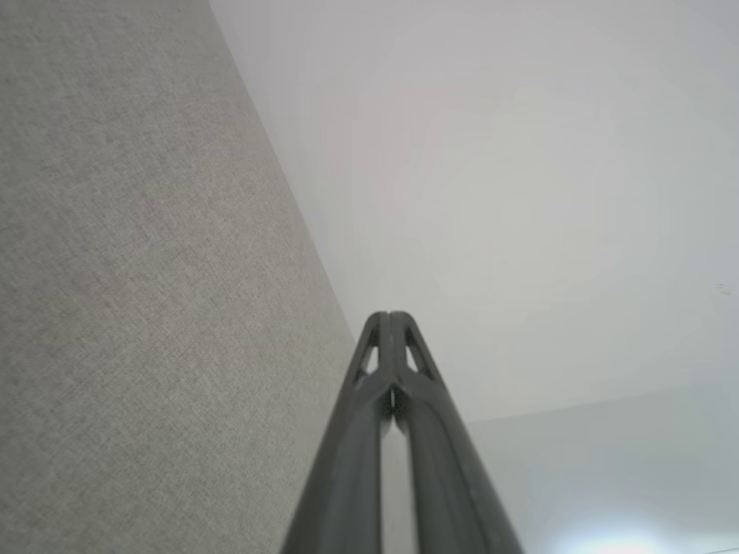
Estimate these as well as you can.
I need to know which of the surface at (127, 188) and the surface at (2, 381) is farther from the camera.
The surface at (127, 188)

If I'm looking through this camera, how far away is the surface at (255, 133)?
14.7 inches

Camera distance of the surface at (9, 245)?
5.8 inches

what depth is the surface at (275, 458) at
10.8 inches

Say which is nearer to the lens: the surface at (328, 367) or the surface at (212, 398).
The surface at (212, 398)

